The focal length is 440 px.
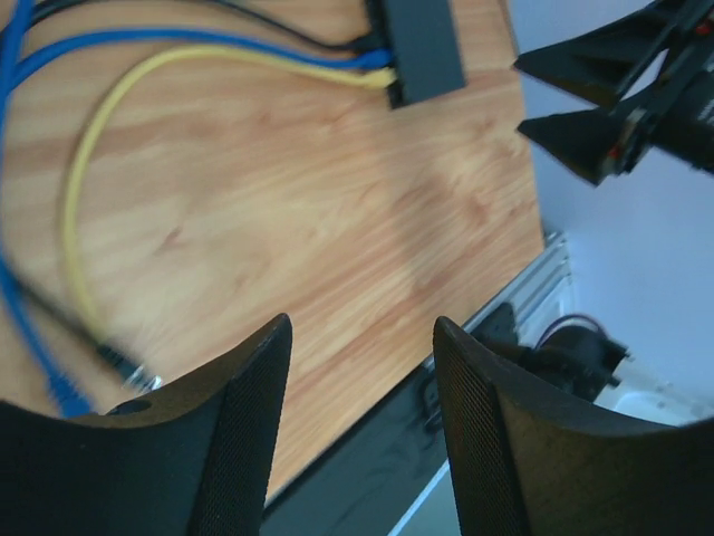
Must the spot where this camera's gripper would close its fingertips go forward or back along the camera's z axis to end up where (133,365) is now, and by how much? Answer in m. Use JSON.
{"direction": "forward", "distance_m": 0.096}

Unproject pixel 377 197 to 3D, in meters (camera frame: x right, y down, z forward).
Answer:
(0.012, -0.067, 0.393)

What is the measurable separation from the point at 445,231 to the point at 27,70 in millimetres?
366

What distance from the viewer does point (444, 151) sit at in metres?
0.462

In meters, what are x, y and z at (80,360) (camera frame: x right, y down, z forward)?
(-0.154, 0.048, 0.234)

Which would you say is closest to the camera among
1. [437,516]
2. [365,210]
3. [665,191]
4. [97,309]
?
[97,309]

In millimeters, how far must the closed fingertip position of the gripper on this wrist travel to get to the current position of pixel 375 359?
258

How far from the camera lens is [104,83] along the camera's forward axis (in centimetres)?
23.7

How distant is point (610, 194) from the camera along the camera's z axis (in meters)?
0.627

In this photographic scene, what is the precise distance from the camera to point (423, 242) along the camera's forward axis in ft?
1.454

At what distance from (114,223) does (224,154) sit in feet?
0.273

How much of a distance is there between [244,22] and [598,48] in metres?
0.236

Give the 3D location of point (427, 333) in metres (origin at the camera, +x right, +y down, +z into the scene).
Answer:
(0.066, 0.065, 0.455)

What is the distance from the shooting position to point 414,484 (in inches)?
17.27

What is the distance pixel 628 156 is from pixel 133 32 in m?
0.337

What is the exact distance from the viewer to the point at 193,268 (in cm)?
27.7

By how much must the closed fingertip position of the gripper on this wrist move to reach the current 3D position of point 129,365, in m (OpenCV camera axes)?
(-0.131, 0.033, 0.095)

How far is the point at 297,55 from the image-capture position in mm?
320

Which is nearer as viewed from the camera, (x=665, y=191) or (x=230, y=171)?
(x=230, y=171)

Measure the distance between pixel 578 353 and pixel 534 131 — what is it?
0.678ft

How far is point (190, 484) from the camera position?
0.212 feet

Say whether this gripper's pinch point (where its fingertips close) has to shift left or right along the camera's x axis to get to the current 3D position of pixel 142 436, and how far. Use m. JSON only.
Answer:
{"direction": "left", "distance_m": 0.025}

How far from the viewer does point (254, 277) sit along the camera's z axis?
30.8 cm

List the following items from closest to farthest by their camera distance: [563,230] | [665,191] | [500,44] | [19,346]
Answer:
[19,346], [500,44], [665,191], [563,230]

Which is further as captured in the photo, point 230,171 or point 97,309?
point 230,171

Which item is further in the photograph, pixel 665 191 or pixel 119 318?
pixel 665 191

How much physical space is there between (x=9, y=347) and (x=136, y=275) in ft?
0.224
